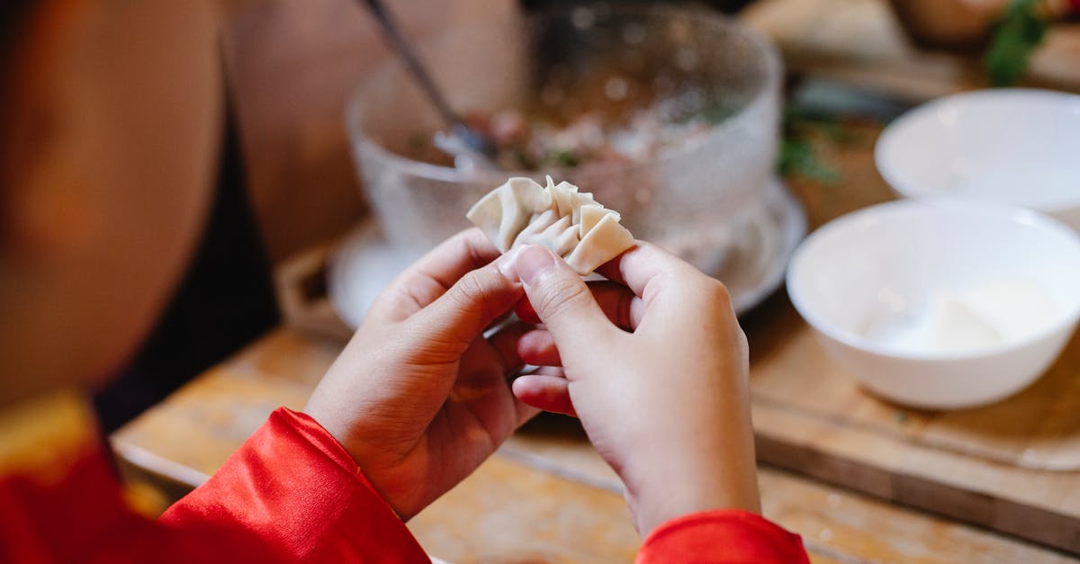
> I'm wondering how far the pleated dumpling wrapper located at (552,221) is from the surface at (461,308). Report lengths in m.
0.057 metres
> I'm wondering how far the surface at (88,302) is from the surface at (562,466). Report lengths in m.
0.361 metres
> How far off is the pleated dumpling wrapper from whoever took this picture (m)?
0.639 metres
